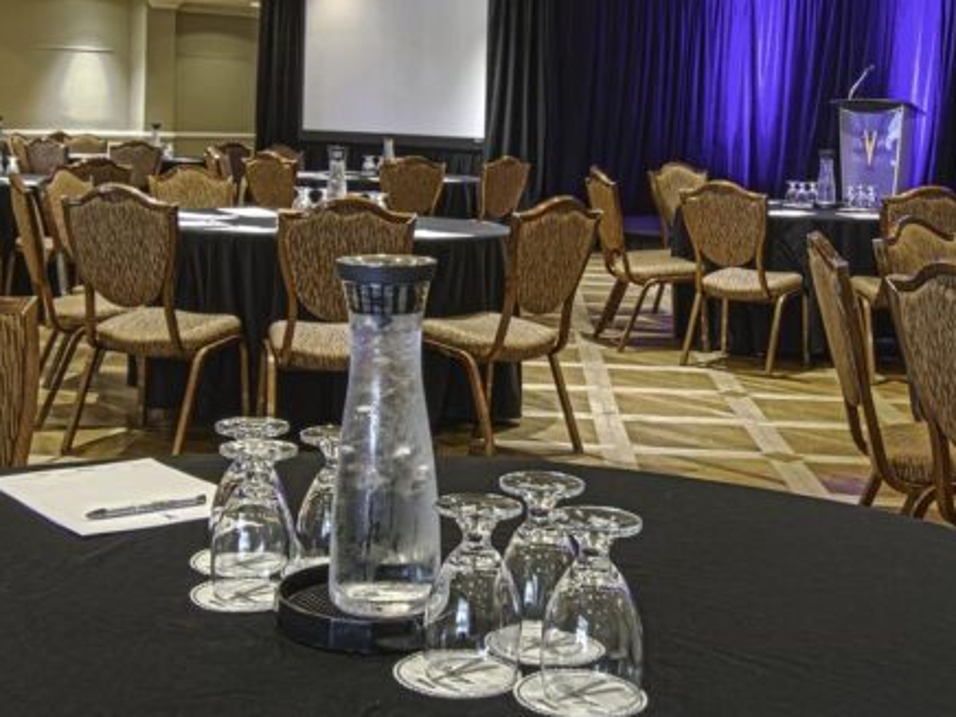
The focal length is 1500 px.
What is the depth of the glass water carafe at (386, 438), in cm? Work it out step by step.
Endpoints: (386, 253), (383, 620)
Real size: about 29.4 cm
Size in pixels = sqrt((386 - 383)^2 + (620 - 253)^2) = 367 px
Depth = focal length * real size / size in pixels = 1500 * 29.4 / 367 = 120.2 cm
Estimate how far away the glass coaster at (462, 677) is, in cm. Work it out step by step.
Endpoints: (392, 673), (518, 673)
Real size: about 9.9 cm
Size in pixels = 518 - 392 = 126 px
Depth = focal length * real size / size in pixels = 1500 * 9.9 / 126 = 117.9 cm
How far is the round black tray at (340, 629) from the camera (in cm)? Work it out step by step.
Endpoints: (283, 579), (416, 650)
Real size: about 12.4 cm
Size in pixels = sqrt((416 - 283)^2 + (650 - 579)^2) = 151 px
Depth = focal length * real size / size in pixels = 1500 * 12.4 / 151 = 123.2 cm
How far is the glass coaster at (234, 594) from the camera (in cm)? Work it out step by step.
Endpoints: (190, 596), (277, 596)
Real size: about 8.0 cm
Size in pixels = 277 - 190 = 87 px
Depth = focal length * real size / size in pixels = 1500 * 8.0 / 87 = 137.9 cm
